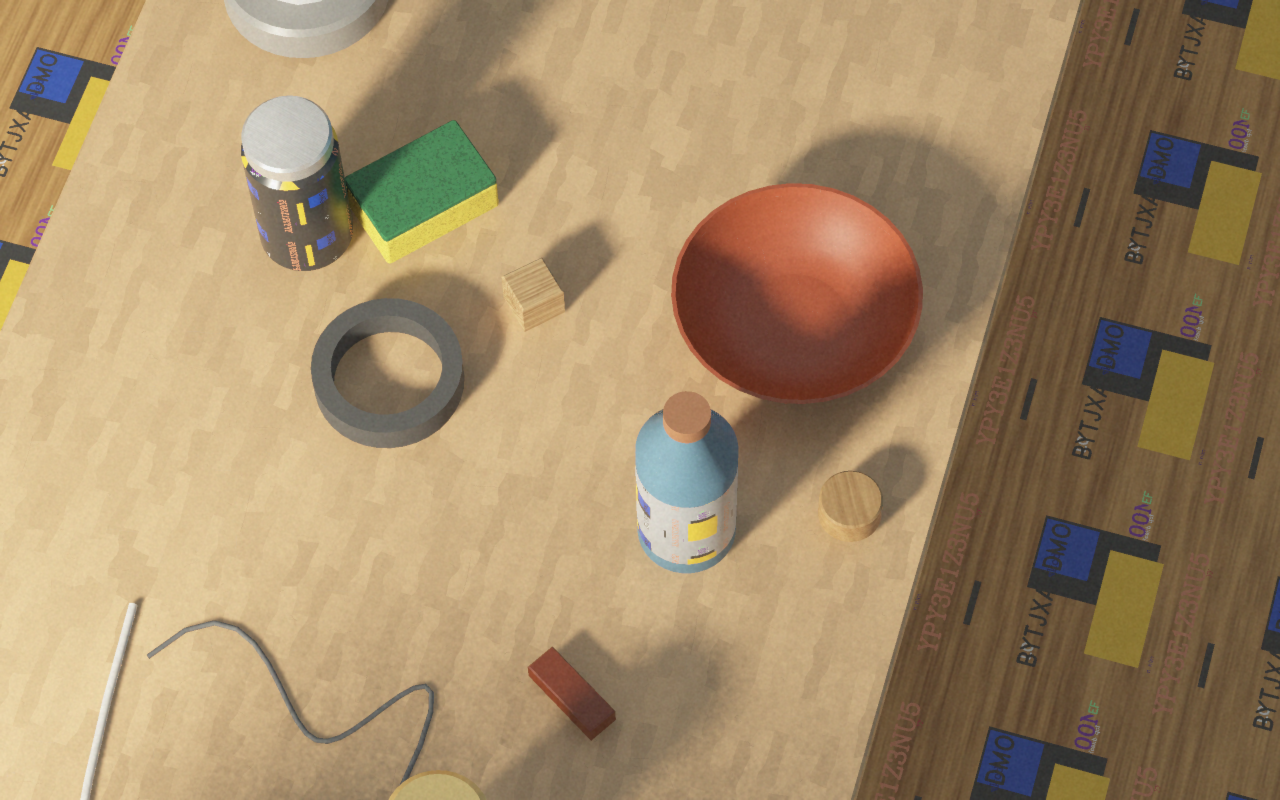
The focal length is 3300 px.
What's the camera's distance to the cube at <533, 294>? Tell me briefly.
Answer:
Around 2.26 m.
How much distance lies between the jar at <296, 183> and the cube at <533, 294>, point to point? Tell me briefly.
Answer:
Roughly 0.18 m.
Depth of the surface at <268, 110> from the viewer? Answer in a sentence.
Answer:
That's 2.20 m.
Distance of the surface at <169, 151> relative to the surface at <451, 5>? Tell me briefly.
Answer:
0.23 m or so.
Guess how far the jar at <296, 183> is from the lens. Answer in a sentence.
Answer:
I'd estimate 2.20 m.
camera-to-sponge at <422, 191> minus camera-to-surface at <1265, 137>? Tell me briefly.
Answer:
-0.77 m, approximately.
